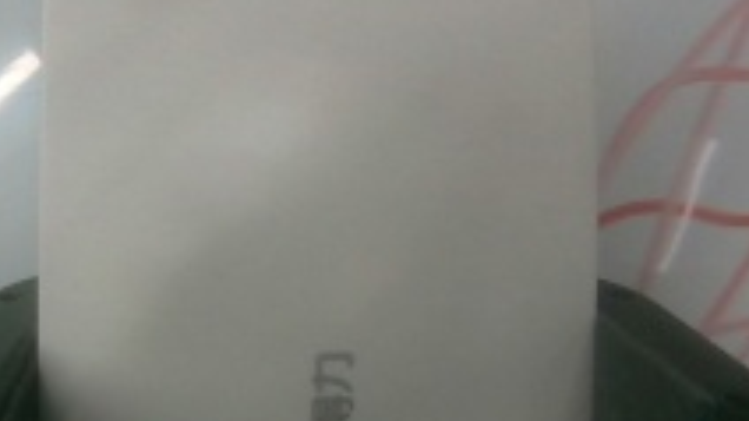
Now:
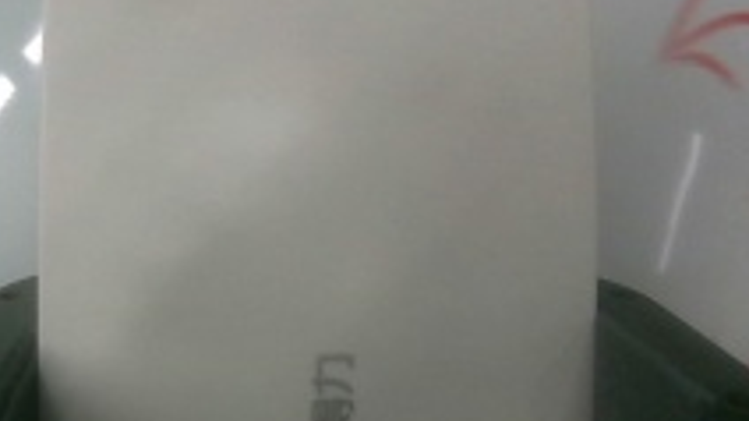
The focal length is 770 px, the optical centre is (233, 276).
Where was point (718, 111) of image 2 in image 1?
out of view
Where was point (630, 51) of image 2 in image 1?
out of view
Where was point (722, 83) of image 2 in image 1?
out of view
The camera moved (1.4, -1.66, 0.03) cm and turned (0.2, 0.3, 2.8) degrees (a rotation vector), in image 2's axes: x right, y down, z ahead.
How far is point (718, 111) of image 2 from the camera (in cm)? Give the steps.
Same point in image 1: out of view, so can't triangulate
Depth ≈ 12.0 cm
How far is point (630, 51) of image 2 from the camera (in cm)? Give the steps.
Same point in image 1: out of view, so can't triangulate
Depth ≈ 11.8 cm
